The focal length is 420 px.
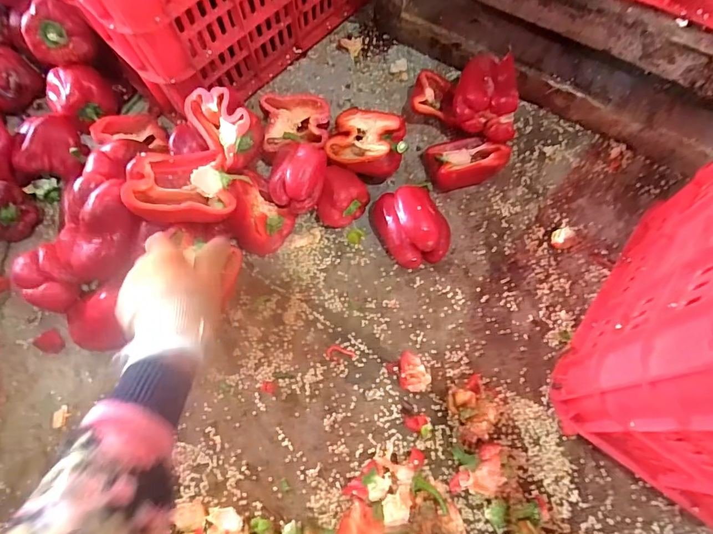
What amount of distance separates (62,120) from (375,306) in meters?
0.48

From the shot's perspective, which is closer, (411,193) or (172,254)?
(172,254)

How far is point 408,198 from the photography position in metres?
0.51

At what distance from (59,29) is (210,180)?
1.000 ft

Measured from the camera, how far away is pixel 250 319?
53.0 centimetres

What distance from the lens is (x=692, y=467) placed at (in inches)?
14.43

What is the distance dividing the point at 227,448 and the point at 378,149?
0.40m

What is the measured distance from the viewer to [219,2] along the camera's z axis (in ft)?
1.64

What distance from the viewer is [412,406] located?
0.49 metres

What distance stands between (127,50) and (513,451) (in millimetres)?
657

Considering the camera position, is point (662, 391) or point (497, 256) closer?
point (662, 391)

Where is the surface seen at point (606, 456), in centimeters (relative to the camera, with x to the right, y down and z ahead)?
(27.9, 21.2, 47.2)

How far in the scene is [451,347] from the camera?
515mm

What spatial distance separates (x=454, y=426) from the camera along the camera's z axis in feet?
1.59

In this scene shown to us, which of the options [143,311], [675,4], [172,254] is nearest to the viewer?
[143,311]

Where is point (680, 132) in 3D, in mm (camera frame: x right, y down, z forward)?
(422, -176, 551)

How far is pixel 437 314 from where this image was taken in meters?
0.53

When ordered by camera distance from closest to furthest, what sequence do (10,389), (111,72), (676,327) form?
(676,327)
(10,389)
(111,72)

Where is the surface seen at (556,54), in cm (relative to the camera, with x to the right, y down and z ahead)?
(27.6, -29.2, 58.2)

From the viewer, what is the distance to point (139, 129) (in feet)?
1.88

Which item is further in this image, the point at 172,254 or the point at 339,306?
the point at 339,306

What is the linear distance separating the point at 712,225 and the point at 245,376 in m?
0.49
